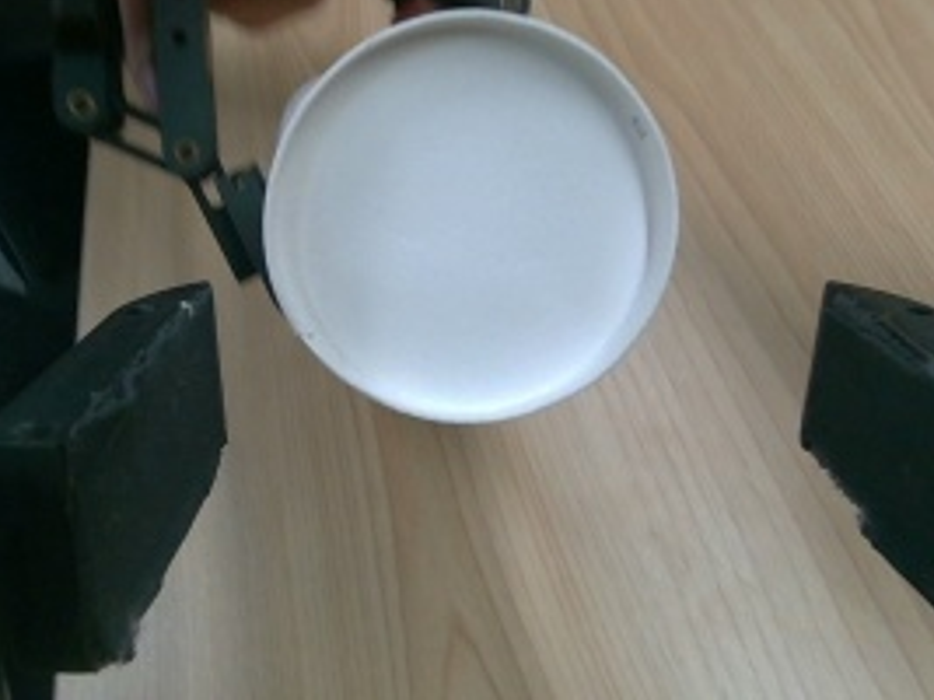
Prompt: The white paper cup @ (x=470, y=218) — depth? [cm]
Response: 13.8

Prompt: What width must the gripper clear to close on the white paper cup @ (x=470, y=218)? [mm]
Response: 73

